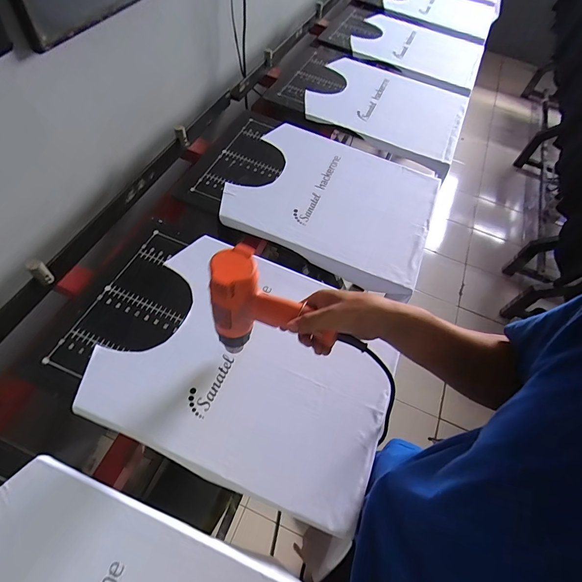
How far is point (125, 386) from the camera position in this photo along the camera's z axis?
0.57m

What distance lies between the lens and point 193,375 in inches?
23.82

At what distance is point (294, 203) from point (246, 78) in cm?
62.8

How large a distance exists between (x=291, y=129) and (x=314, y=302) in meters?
0.76

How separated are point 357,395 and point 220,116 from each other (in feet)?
3.15

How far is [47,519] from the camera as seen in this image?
1.563 feet

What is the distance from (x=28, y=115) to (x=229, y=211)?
39.5cm

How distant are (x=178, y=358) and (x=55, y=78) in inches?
21.60

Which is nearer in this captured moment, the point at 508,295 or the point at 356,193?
the point at 356,193

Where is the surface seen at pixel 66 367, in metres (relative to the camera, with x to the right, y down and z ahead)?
(-0.378, 0.129, 0.586)

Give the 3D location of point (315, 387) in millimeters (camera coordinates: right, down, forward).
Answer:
(43, 170, 616)

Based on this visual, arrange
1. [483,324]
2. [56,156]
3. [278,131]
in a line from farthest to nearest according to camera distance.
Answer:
1. [483,324]
2. [278,131]
3. [56,156]

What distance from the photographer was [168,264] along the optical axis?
71.8 centimetres

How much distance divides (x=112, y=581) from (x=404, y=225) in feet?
2.88

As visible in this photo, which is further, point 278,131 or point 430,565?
point 278,131

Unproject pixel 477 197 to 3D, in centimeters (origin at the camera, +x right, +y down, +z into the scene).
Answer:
(137.6, -68.9, 256.9)

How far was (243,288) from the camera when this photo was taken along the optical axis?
0.44 meters

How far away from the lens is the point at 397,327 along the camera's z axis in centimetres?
43.3

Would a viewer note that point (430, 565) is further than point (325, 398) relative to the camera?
No

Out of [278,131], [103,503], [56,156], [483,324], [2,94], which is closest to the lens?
[103,503]

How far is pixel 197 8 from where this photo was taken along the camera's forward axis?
0.92 meters

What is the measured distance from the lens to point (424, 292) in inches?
75.82

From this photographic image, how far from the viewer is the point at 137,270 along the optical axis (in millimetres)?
720
